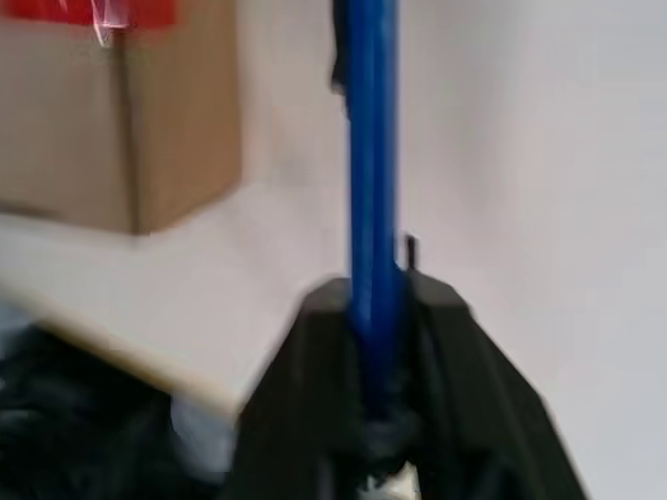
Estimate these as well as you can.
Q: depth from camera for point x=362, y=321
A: ~7 cm
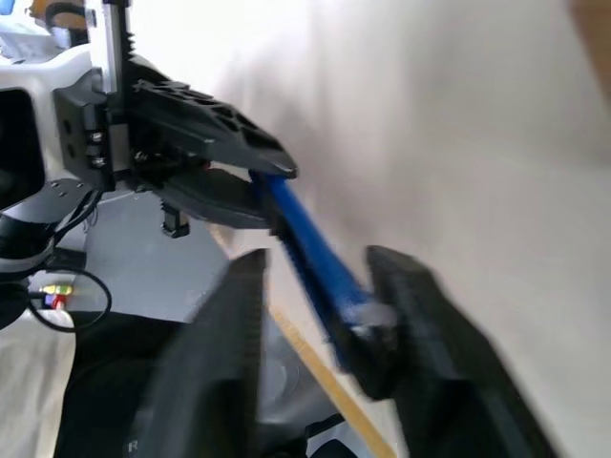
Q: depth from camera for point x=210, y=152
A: ~13 cm
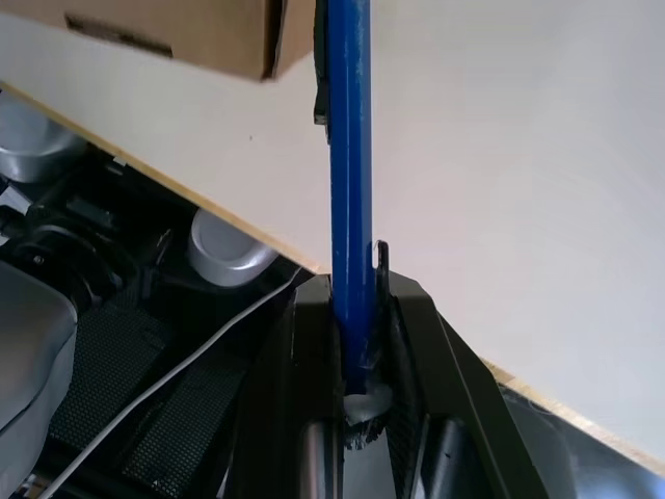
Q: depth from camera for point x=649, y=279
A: ~21 cm
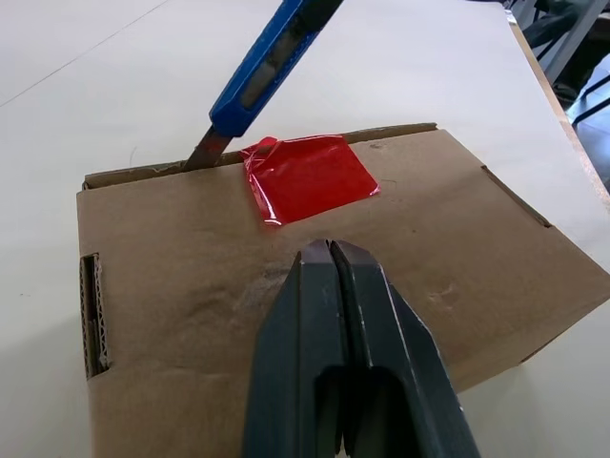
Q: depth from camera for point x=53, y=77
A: ~29 cm
